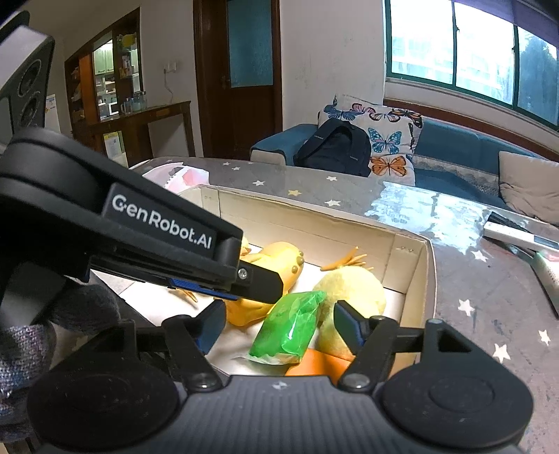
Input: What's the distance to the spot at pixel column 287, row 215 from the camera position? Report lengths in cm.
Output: Around 28.1 cm.
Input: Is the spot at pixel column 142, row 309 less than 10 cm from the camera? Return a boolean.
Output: False
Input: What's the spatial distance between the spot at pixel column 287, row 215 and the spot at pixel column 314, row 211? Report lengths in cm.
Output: Around 3.3 cm.
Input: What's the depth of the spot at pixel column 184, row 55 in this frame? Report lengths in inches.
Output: Around 74.7 in.
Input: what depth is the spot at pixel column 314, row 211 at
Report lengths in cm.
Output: Around 26.2 cm.
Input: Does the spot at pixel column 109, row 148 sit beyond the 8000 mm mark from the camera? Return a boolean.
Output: False
